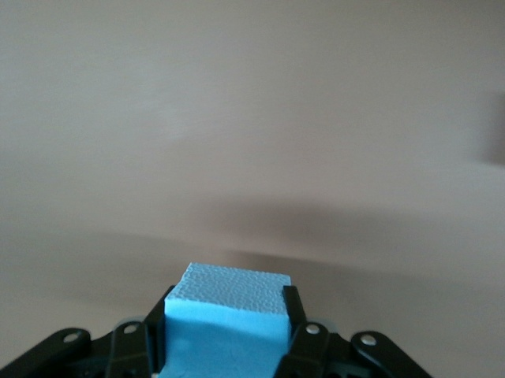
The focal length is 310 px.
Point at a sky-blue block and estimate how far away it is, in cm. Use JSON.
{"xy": [226, 319], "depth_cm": 12.7}
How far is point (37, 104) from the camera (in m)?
0.254
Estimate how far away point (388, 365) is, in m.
0.094
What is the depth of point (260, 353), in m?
0.127
